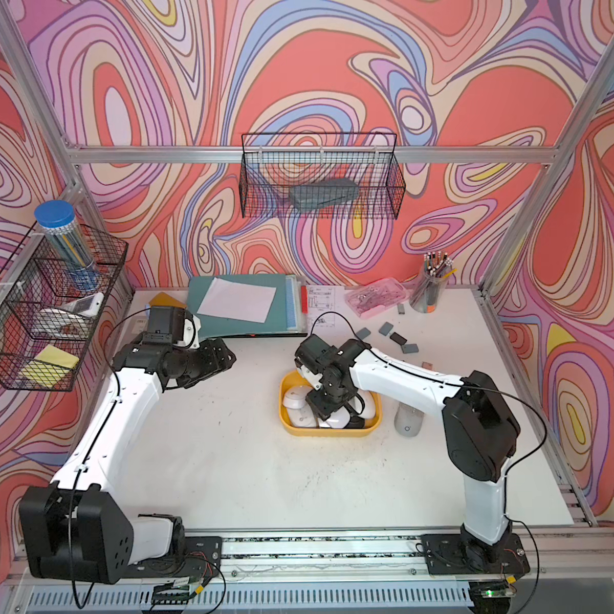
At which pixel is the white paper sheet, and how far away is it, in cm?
(228, 299), 116.6 cm
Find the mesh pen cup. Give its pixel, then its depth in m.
(425, 297), 1.145 m
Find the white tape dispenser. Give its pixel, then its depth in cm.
(71, 319), 71.8 cm
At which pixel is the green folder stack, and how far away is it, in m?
(287, 314), 1.124 m
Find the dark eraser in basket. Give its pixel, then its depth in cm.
(305, 197), 90.4 cm
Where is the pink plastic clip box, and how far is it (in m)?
(367, 300), 1.189 m
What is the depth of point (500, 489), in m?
0.57
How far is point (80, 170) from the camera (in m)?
0.94
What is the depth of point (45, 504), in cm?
39.5
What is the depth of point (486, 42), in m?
0.77
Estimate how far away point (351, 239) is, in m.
1.13
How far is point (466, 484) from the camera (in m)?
0.58
